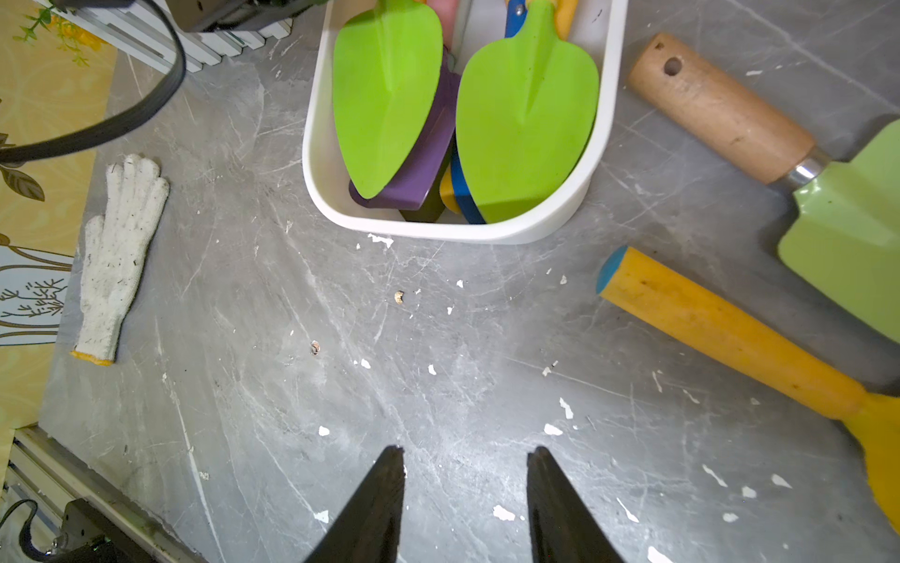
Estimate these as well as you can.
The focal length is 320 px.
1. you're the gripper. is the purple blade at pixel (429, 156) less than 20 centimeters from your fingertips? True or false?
true
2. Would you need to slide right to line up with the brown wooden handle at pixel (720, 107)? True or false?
true
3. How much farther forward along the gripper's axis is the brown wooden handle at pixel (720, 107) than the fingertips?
approx. 93 millimeters
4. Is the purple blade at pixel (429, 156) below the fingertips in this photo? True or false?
false
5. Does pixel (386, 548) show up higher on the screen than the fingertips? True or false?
false
